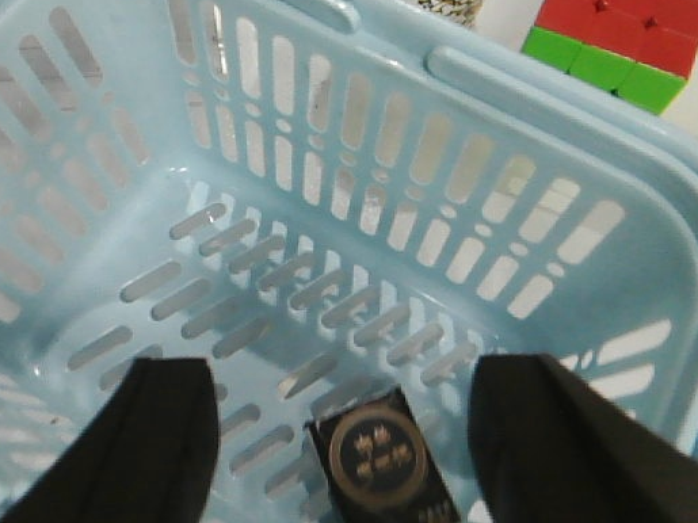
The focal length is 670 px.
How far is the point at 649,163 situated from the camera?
0.24 m

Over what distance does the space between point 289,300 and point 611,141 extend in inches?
8.35

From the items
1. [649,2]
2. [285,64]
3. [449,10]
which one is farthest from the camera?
[449,10]

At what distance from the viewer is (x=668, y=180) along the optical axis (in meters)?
0.24

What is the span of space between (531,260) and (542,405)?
22.9cm

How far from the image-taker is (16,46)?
0.26m

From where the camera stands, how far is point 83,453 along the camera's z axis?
88mm

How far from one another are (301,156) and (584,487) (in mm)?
286

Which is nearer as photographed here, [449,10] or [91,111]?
[91,111]

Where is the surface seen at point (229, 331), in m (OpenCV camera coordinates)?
(-0.069, 0.040, 0.386)

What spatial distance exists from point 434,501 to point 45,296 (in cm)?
23.2

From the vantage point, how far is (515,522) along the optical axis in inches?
3.49

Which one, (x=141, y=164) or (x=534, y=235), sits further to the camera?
(x=141, y=164)

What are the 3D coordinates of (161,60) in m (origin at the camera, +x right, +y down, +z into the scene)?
(-0.095, -0.102, 0.332)

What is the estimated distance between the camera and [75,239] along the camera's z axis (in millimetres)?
366

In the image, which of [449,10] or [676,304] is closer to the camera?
[676,304]

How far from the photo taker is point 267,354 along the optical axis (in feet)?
1.25

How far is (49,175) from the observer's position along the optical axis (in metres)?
0.32

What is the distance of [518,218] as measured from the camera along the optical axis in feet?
0.98

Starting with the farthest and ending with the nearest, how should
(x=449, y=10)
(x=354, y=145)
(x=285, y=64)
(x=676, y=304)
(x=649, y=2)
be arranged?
(x=449, y=10) → (x=649, y=2) → (x=354, y=145) → (x=285, y=64) → (x=676, y=304)

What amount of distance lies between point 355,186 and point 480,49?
0.396ft

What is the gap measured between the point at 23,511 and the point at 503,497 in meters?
0.06

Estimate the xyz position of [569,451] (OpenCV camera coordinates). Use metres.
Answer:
(0.029, 0.025, 0.091)
